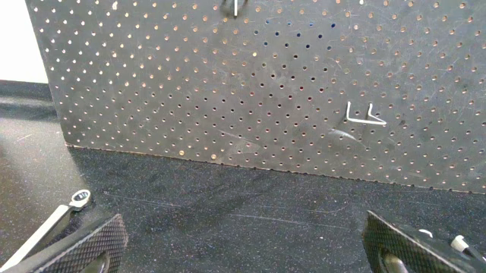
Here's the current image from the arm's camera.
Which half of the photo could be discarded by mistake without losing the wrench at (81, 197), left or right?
Right
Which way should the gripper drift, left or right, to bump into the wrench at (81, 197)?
Left
